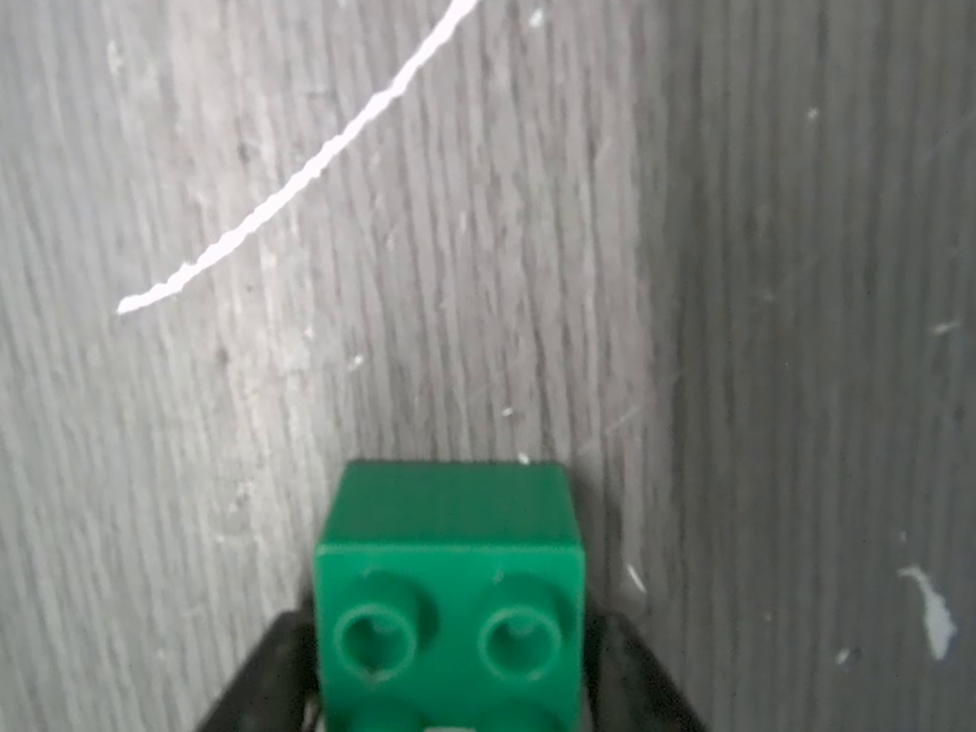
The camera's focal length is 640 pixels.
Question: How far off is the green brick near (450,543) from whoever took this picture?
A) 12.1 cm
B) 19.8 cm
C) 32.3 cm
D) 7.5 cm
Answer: D

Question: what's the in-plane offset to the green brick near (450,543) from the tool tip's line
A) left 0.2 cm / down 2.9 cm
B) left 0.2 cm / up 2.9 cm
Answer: B

